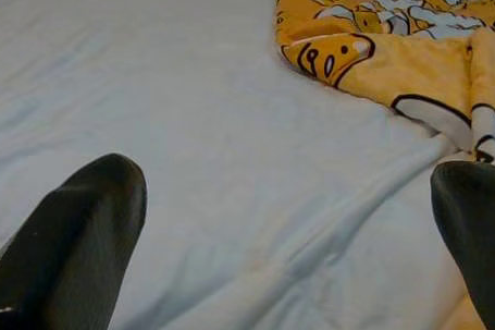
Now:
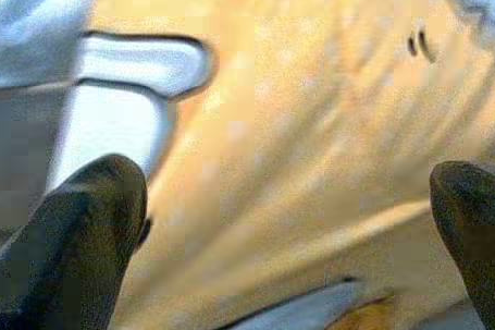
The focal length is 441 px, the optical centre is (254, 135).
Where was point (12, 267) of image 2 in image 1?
on the gripper
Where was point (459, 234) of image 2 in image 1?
on the gripper
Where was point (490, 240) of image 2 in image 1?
on the gripper
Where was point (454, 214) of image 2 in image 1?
on the gripper
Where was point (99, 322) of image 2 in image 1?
on the gripper
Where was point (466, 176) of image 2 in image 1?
on the gripper
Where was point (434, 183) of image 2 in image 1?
on the gripper
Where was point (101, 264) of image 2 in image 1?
on the gripper
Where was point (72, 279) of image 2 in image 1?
on the gripper
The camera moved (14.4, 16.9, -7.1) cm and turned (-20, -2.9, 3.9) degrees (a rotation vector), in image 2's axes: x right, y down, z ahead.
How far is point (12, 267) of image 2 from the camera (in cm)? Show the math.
Same point in image 1: it moves with the camera, so can't triangulate
Estimated depth ≈ 6.2 cm
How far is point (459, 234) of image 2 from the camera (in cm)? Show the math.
Same point in image 1: it moves with the camera, so can't triangulate
Estimated depth ≈ 9.3 cm
